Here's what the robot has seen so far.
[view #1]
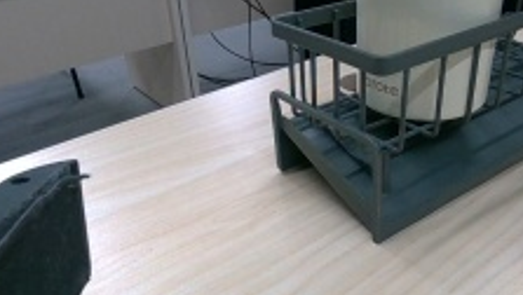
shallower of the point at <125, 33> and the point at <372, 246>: the point at <372, 246>
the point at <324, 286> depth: 24.9 centimetres
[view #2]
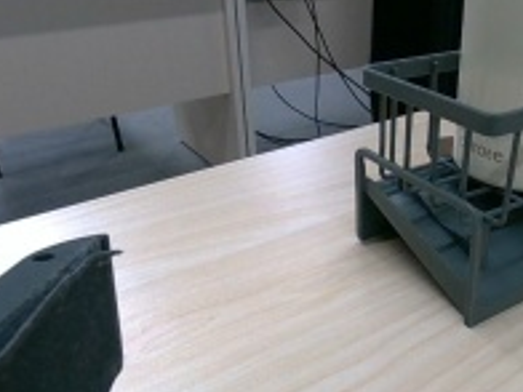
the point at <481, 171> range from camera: 28.5 centimetres
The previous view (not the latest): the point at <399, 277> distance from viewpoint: 25.0 centimetres
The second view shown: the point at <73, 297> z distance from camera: 8.4 centimetres
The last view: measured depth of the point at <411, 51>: 154.7 centimetres
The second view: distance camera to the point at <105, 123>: 247.8 centimetres
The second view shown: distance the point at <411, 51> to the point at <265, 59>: 42.5 centimetres
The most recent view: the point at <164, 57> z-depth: 157.2 centimetres
